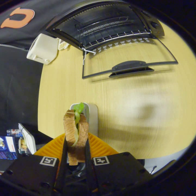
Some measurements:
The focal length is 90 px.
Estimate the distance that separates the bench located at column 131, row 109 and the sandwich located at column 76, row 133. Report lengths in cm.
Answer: 15.6 centimetres
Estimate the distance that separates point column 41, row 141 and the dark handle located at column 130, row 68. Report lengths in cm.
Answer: 121.8 centimetres
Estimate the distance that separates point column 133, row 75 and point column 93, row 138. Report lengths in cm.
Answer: 19.9 centimetres
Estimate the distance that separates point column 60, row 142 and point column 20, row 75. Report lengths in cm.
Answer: 95.3 centimetres
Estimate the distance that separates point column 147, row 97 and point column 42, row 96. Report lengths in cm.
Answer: 49.7 centimetres
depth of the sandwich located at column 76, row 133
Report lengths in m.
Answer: 0.106 metres
